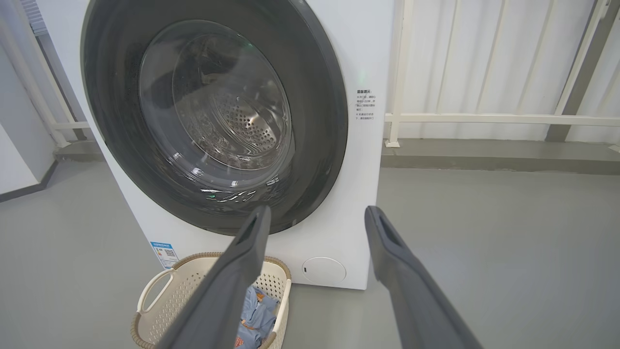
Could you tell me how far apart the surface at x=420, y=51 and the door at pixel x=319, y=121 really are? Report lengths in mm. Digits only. 958
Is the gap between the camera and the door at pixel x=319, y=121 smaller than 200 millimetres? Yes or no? no
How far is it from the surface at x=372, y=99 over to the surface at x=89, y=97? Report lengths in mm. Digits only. 476
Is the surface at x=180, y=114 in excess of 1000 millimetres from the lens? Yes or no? no
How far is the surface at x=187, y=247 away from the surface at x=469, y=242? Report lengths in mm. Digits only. 801
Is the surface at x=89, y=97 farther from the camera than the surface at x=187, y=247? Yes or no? no
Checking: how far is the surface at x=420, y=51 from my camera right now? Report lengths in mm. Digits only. 1044
